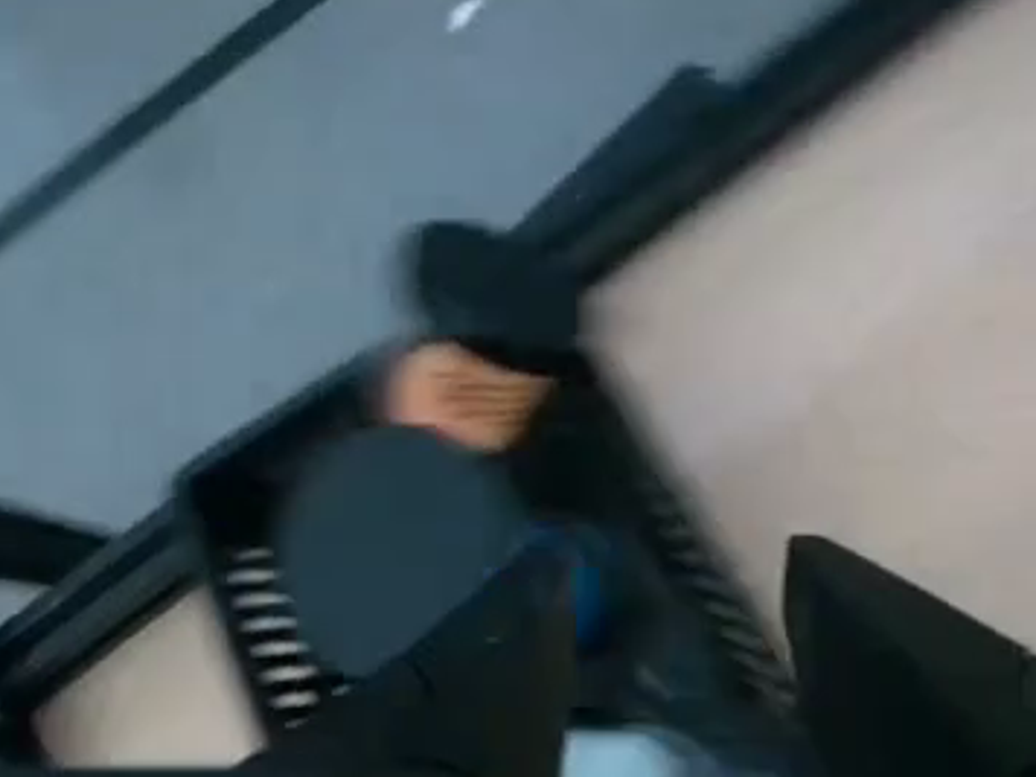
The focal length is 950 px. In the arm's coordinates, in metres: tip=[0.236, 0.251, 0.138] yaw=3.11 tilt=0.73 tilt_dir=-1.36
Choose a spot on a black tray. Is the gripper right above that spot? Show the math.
Black tray: pixel (676, 545)
Spot straight below the gripper: (729, 650)
Offset right in the picture: about -0.010 m
Offset up in the picture: about 0.023 m
Picture right, in the arm's axes = (cos(yaw), sin(yaw)) = (cos(3.11), sin(3.11)) = (-1.000, 0.032)
Picture up, in the arm's axes = (-sin(yaw), cos(yaw)) = (-0.032, -1.000)
Move = offset right * picture right + offset up * picture up = -0.010 * (-1.000, 0.032) + 0.023 * (-0.032, -1.000) = (0.009, -0.023) m
New position = tip + move = (0.236, 0.251) + (0.009, -0.023) = (0.245, 0.228) m
Distance to move = sqrt(0.009^2 + (-0.023)^2) = 0.025 m
Lined up (within 0.02 m)? 0.025 >= 0.02, so no
